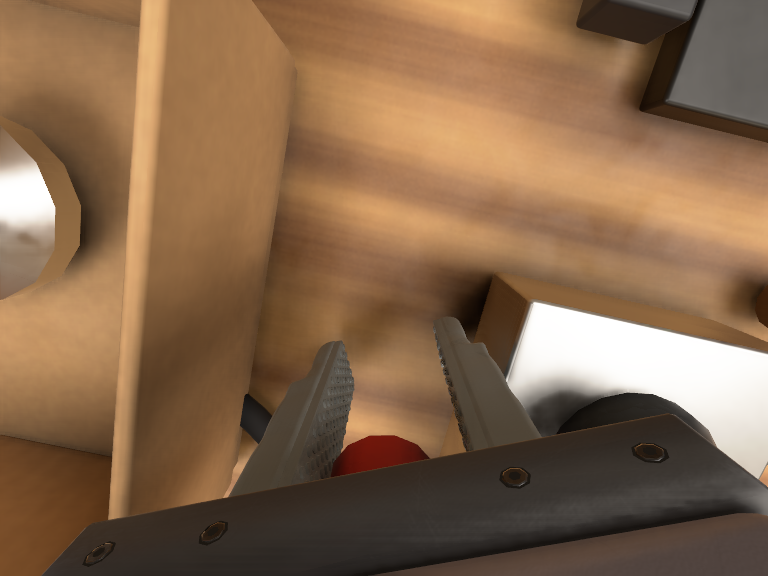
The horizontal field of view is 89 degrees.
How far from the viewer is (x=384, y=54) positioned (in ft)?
0.544

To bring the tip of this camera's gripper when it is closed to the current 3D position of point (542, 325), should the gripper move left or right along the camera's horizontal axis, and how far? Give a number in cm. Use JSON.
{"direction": "right", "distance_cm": 5.2}

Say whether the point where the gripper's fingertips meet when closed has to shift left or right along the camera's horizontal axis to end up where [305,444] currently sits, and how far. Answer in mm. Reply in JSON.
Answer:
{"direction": "left", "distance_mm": 25}

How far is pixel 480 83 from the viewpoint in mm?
168

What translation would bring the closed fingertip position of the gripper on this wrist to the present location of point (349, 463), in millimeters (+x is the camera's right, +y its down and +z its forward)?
(-13, 16, -78)

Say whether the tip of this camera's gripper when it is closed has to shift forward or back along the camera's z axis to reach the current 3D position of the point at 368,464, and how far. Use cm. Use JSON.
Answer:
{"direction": "back", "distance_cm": 8.2}

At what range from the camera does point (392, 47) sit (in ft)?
0.542

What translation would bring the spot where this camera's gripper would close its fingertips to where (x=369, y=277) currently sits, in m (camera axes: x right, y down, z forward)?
(-0.011, -0.036, 0.006)

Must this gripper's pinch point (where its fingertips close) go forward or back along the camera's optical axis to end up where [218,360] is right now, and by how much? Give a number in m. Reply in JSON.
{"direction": "back", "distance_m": 0.043}

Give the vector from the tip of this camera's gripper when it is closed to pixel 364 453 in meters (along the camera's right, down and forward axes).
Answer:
(-0.009, 0.014, -0.077)

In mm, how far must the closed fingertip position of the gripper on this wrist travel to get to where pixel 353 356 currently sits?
26

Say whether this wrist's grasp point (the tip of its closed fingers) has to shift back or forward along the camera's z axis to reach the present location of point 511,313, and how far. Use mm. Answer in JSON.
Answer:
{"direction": "back", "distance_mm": 32}

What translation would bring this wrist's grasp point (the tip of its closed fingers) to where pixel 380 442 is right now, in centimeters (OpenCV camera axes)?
(-0.5, 1.2, -7.4)

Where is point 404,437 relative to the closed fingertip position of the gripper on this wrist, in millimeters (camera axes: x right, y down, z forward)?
(7, 49, 27)

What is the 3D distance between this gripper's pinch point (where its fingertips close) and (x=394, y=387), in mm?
29

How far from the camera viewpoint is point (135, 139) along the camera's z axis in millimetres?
76

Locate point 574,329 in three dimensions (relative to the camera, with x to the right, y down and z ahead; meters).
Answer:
(0.068, 0.015, 0.139)

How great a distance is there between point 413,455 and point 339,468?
0.067 ft
